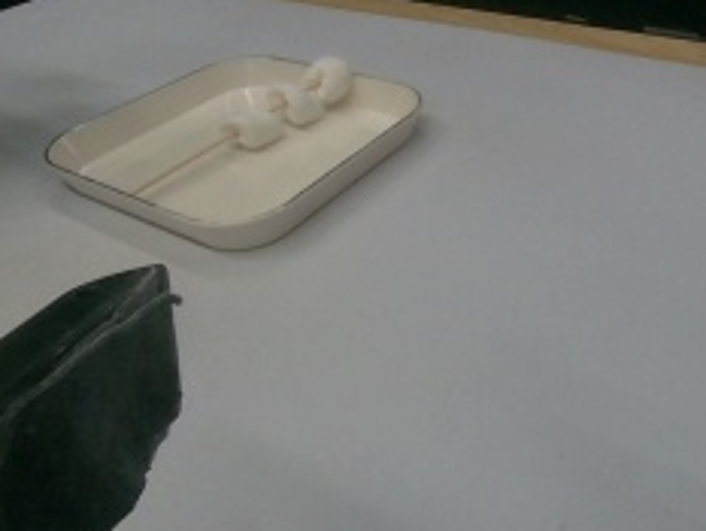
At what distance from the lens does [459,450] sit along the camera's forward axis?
19.0 cm

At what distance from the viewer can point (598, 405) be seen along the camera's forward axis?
0.639 feet

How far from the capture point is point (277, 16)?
0.54 meters

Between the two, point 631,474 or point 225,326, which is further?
point 225,326

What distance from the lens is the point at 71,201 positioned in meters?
0.33

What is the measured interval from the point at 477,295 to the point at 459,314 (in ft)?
0.04

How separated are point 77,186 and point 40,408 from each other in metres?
0.28

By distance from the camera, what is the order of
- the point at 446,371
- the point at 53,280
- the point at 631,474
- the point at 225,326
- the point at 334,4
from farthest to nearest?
the point at 334,4, the point at 53,280, the point at 225,326, the point at 446,371, the point at 631,474

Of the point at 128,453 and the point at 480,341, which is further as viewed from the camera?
the point at 480,341

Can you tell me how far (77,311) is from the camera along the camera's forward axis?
7.8cm

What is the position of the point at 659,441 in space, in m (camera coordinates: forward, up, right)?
(0.182, -0.051, 0.088)

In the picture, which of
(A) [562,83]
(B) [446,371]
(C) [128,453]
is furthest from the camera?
(A) [562,83]

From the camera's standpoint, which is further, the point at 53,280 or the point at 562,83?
the point at 562,83

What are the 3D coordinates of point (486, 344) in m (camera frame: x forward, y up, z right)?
(0.221, -0.027, 0.046)

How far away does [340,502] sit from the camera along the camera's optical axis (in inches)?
7.21

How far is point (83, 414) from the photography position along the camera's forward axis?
71mm

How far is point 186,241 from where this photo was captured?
0.29 metres

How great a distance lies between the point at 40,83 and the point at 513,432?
0.41 metres

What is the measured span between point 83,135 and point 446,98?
0.647 feet

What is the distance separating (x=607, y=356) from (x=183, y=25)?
0.46 metres

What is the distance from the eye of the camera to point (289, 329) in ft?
0.79

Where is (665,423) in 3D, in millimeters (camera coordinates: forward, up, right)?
(186, -47, 92)

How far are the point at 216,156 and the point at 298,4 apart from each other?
0.872ft
